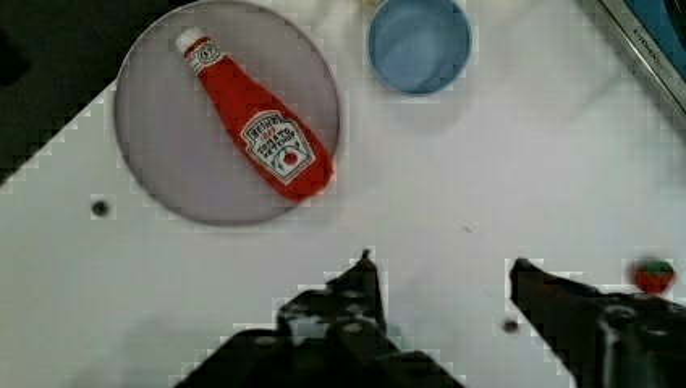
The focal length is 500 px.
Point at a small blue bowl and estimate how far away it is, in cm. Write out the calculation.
Position in the image: (419, 44)
Endpoints: (368, 47), (470, 47)
Span in pixels = 470 − 368 = 102 px
Real span ≈ 11.0 cm
Distance from the camera = focal length × real span / span in pixels = 500 × 11.0 / 102 = 53.9 cm
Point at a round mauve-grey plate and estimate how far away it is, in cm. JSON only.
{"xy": [162, 152], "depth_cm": 54.8}
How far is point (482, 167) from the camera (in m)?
0.57
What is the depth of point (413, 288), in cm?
55.9
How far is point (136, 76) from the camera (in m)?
0.54
